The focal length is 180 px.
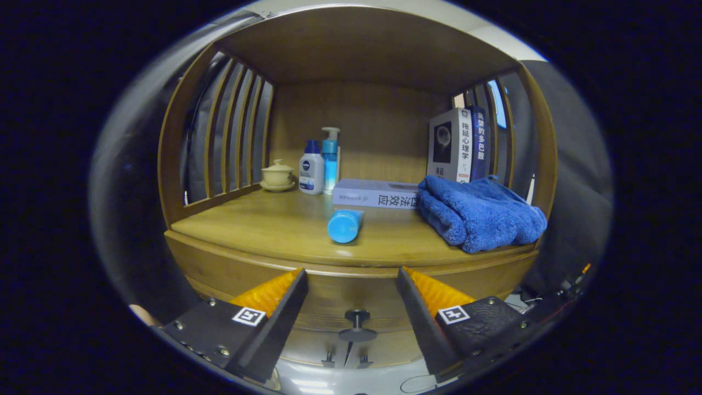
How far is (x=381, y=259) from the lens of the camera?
0.518 feet

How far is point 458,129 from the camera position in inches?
11.30

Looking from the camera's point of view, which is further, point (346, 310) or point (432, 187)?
point (432, 187)

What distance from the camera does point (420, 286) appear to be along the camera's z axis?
11.2cm

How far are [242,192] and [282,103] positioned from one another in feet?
1.072

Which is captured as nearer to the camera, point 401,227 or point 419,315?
point 419,315

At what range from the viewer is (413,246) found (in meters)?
0.184

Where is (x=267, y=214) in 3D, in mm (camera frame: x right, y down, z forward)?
(-134, 17, 252)

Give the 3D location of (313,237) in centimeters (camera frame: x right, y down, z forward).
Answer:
(-4.7, 4.2, 19.6)

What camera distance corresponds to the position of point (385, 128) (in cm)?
45.1

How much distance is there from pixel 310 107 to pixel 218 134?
0.281m

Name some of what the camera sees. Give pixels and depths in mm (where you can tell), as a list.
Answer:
- blue tube (344,225): 177 mm
- folded blue towel (480,211): 159 mm
- desk (274,230): 203 mm
- dark drawer knob (357,321)
- wooden cabinet (230,269): 144 mm
- flat book (376,193): 325 mm

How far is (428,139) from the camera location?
1.500 feet

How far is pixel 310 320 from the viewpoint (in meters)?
0.153

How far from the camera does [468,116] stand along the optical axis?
27.3 cm

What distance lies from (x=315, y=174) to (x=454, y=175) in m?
0.296

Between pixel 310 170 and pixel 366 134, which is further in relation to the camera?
pixel 366 134

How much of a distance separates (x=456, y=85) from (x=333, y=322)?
0.617 m
